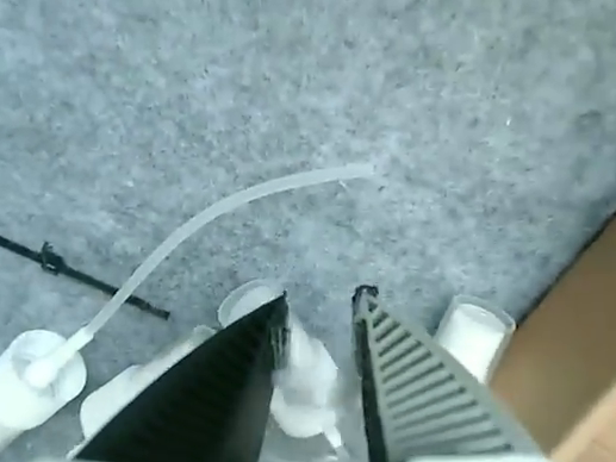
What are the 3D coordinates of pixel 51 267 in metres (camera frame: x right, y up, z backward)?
(-0.071, -0.010, -0.148)

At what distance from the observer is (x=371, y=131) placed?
0.454 feet

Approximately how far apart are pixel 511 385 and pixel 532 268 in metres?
0.03

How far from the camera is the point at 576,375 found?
0.12 meters

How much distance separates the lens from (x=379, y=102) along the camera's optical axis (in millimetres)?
136

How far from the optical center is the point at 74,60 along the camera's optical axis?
133mm

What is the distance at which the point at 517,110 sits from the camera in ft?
0.45

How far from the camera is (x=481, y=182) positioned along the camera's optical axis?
0.14m

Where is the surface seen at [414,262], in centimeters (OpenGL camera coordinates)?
(3.0, -0.9, -15.0)

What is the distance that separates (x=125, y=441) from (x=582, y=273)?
0.12 meters

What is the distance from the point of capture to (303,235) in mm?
148

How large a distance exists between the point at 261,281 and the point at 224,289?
1.1cm

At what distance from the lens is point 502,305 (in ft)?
0.51

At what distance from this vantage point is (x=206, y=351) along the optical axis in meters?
0.11

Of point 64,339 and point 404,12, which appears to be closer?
point 404,12

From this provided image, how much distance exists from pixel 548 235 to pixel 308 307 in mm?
69

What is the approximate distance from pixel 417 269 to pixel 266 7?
7.9cm

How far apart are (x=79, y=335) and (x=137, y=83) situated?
0.07 metres

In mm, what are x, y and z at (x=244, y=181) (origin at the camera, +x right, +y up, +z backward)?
(-17, 13, -143)

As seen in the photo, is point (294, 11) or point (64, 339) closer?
point (294, 11)
